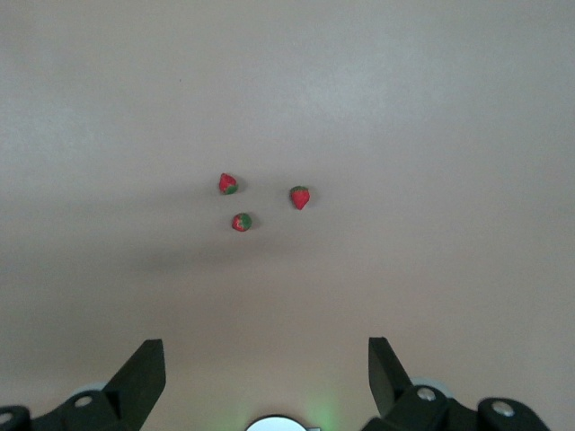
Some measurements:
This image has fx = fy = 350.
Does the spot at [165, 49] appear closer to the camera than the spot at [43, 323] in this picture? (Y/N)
Y
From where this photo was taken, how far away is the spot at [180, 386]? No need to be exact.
709 millimetres
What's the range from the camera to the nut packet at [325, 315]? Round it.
I don't see any nut packet in this image.
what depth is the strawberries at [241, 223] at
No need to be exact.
601 millimetres
